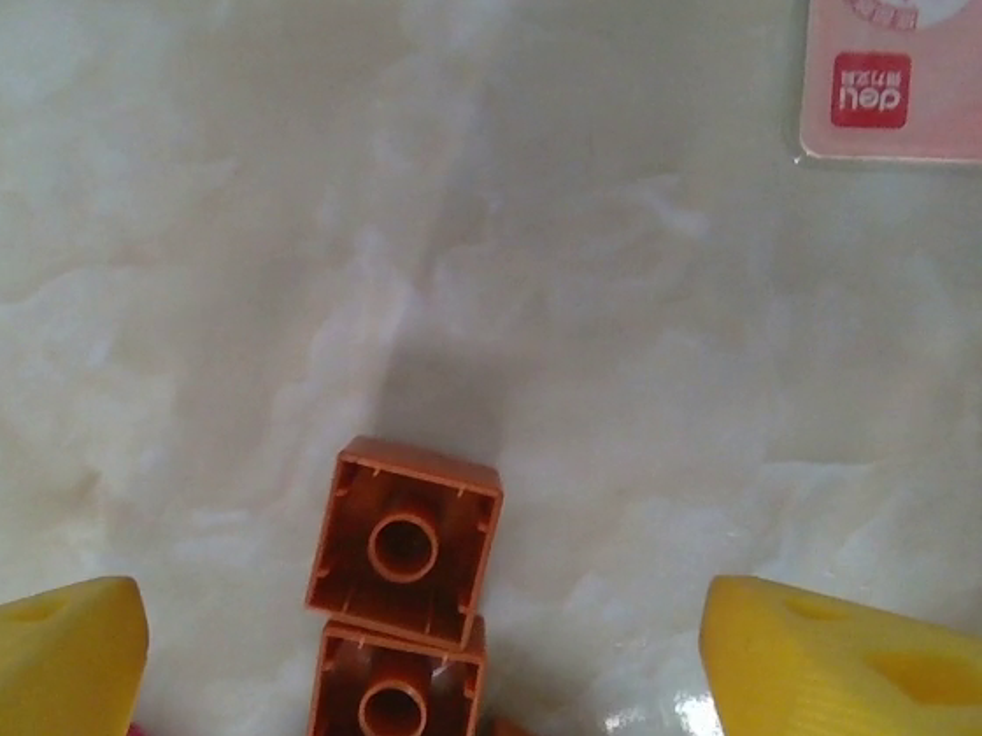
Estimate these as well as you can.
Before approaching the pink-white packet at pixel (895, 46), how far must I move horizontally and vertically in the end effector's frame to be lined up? Right by 9.6 centimetres, then up by 6.8 centimetres.
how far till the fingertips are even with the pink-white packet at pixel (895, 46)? 8.3 centimetres.
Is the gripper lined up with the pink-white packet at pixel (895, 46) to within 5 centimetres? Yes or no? No.
